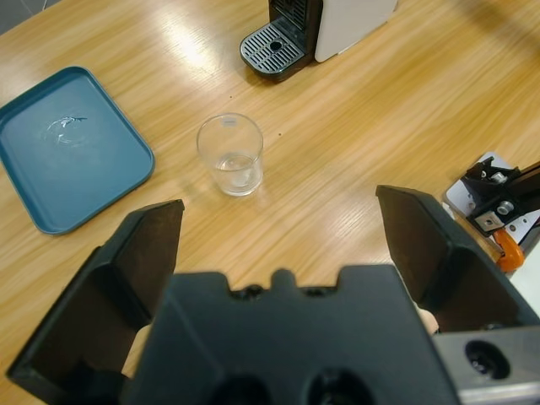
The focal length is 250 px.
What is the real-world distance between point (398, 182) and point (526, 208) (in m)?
0.144

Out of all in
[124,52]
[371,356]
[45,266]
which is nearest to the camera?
[371,356]

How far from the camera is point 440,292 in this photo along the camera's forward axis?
0.263 feet

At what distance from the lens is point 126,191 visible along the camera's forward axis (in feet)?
1.095

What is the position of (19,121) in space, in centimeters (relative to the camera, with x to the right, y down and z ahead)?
(-38.3, -14.5, 36.1)

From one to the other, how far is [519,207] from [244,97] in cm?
39.2

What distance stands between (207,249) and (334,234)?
0.551 feet

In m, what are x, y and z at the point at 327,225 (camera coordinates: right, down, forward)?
(0.070, 0.009, 0.336)

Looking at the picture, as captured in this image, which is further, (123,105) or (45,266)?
(123,105)

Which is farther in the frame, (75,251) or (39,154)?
(39,154)

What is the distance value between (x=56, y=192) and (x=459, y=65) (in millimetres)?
650

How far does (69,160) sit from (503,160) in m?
0.618

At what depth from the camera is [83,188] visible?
33.8cm

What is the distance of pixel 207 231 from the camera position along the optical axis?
1.080ft

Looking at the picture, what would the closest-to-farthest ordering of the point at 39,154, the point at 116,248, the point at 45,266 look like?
the point at 116,248
the point at 45,266
the point at 39,154

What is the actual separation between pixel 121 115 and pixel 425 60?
0.491 metres

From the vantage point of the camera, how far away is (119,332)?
76mm

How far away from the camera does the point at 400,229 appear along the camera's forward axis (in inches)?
3.99

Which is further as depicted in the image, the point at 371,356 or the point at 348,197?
the point at 348,197

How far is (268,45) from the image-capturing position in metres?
0.378

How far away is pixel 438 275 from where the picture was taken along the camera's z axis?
0.258ft

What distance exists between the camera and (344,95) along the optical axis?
39.0cm

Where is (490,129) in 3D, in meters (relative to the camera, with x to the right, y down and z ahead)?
(0.332, -0.138, 0.382)
